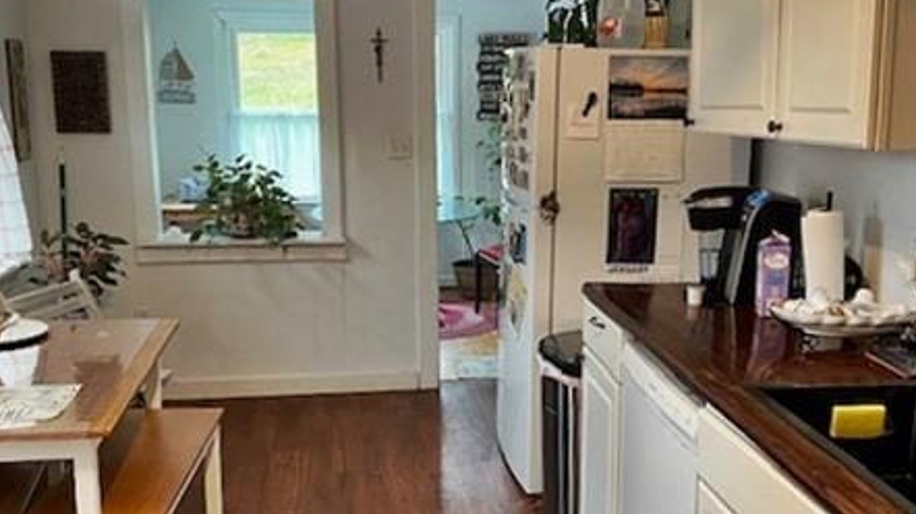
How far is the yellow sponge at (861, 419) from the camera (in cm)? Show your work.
Endpoints: (829, 421), (887, 421)
Real span: about 11.3 cm
Span in the image = 887 - 829 = 58 px
Focal length: about 990 px
Distance = focal length * real span / span in the image = 990 * 11.3 / 58 = 192.9 cm
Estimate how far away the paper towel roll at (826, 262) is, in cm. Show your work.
Endpoints: (822, 209), (825, 303)
Real span: about 23.9 cm
Span in the image = sqrt((825 - 822)^2 + (303 - 209)^2) = 94 px
Distance = focal length * real span / span in the image = 990 * 23.9 / 94 = 251.7 cm
